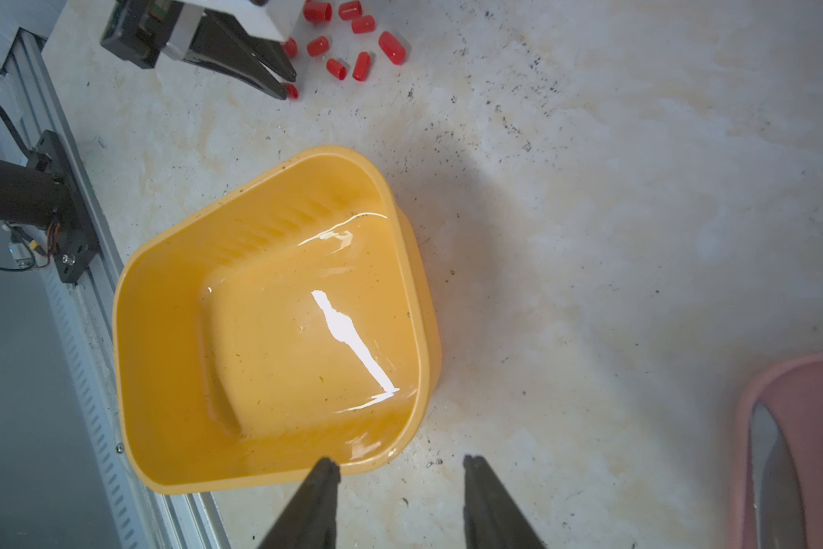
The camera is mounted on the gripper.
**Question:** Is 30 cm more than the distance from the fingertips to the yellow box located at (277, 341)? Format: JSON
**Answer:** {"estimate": true}

